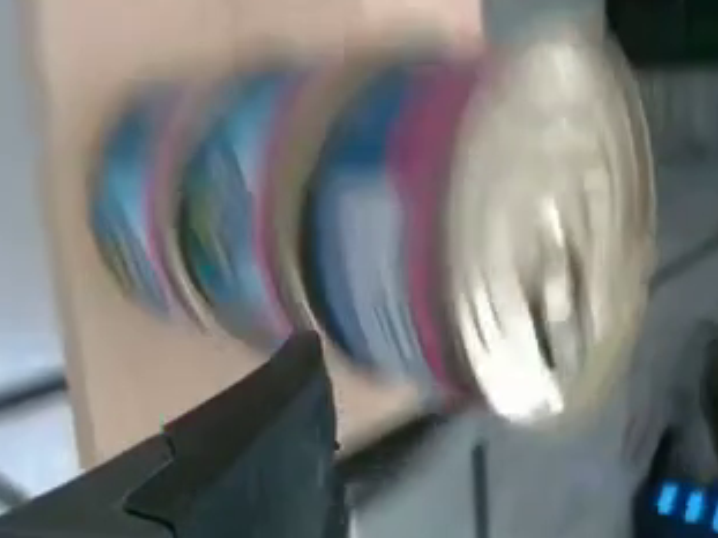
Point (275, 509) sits 8.1 centimetres from the camera.
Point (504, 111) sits 12.6 centimetres from the camera.
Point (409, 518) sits 188.8 centimetres from the camera.
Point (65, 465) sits 37.5 centimetres from the camera.
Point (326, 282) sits 14.8 centimetres from the camera.
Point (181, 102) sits 18.8 centimetres from the camera.
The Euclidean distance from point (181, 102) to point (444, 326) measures 9.7 centimetres.
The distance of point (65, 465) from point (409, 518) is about 162.6 centimetres.
